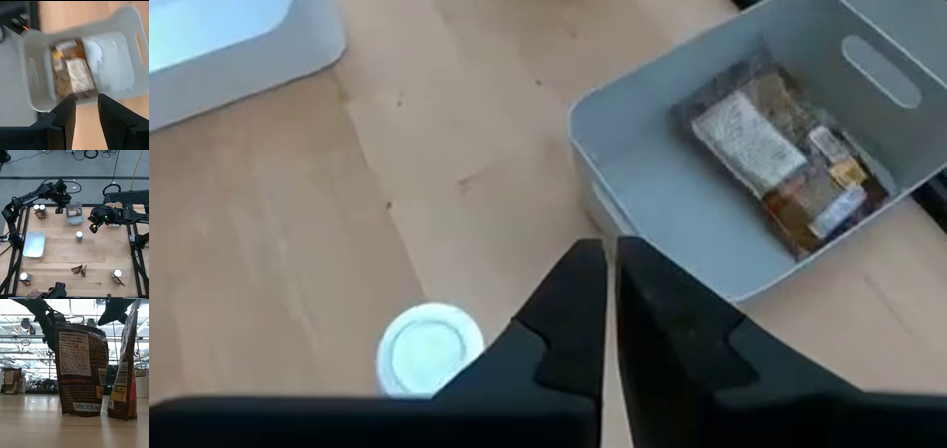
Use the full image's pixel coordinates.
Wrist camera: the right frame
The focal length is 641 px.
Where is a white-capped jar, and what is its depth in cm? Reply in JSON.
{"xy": [432, 349], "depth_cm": 25.9}
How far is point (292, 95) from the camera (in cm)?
46.6
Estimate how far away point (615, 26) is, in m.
0.49
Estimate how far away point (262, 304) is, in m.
0.38
